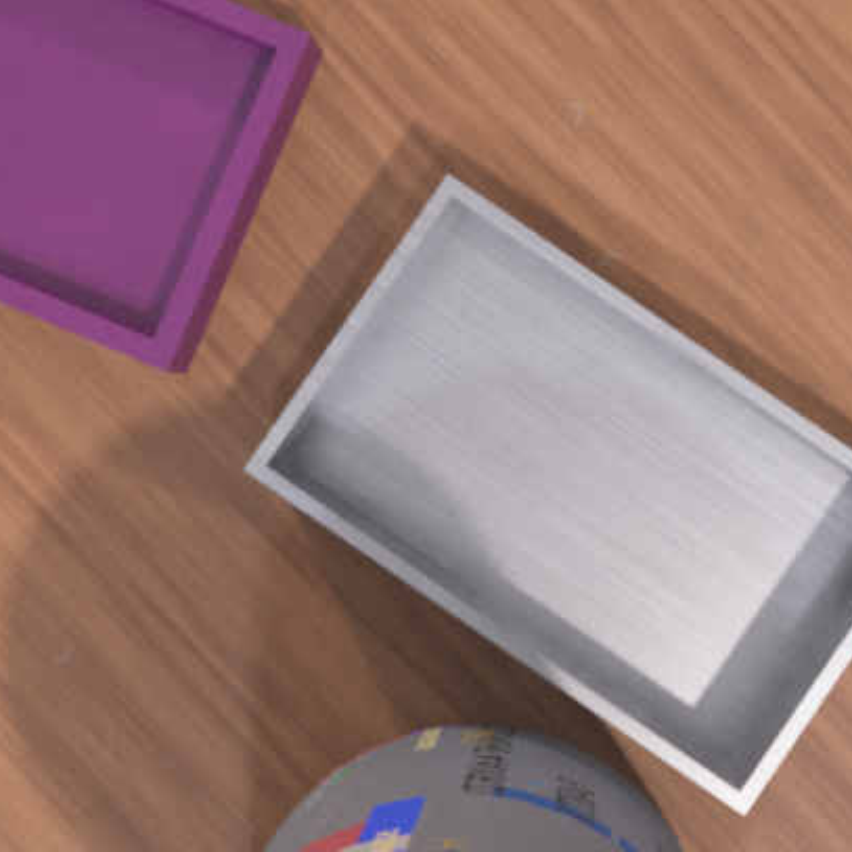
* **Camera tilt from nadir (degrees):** 5
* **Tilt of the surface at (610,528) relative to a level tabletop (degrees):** 0
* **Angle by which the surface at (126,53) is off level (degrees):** 0
